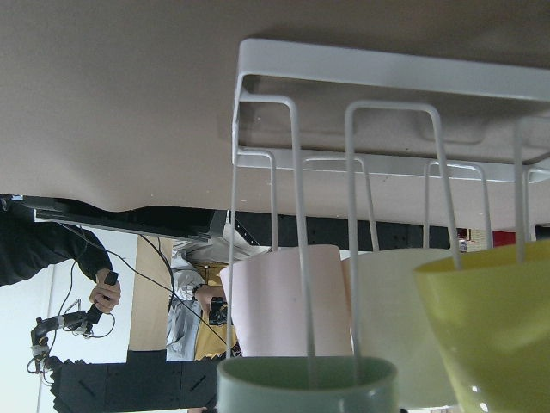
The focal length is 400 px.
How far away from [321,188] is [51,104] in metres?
0.251

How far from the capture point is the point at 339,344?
0.220 metres

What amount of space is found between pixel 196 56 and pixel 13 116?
142 mm

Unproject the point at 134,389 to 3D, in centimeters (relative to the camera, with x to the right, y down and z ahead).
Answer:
(-36.8, 47.1, 104.2)

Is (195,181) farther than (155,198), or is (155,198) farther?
(155,198)

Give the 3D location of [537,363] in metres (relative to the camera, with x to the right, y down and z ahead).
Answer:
(0.085, 0.050, 0.129)

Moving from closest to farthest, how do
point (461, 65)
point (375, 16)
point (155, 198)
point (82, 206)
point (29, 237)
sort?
point (375, 16) → point (461, 65) → point (155, 198) → point (82, 206) → point (29, 237)

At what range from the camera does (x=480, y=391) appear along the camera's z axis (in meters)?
0.145

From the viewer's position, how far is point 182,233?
1.913 feet

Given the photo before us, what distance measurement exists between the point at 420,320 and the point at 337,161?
0.121 meters

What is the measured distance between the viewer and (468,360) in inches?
5.79

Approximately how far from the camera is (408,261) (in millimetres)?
221

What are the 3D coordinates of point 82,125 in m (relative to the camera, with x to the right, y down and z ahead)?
(-0.120, -0.052, 0.248)

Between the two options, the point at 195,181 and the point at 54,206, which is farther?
the point at 54,206

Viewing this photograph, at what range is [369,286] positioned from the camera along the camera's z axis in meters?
0.225

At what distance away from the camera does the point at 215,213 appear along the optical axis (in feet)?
1.906

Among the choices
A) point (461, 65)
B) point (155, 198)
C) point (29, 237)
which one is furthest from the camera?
point (29, 237)

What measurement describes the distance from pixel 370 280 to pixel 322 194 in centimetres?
21.1

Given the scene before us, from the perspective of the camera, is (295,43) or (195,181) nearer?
(295,43)

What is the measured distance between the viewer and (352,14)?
137mm

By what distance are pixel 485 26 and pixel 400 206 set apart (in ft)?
1.173

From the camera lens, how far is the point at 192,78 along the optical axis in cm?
18.6

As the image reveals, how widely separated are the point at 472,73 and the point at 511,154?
14.4 centimetres
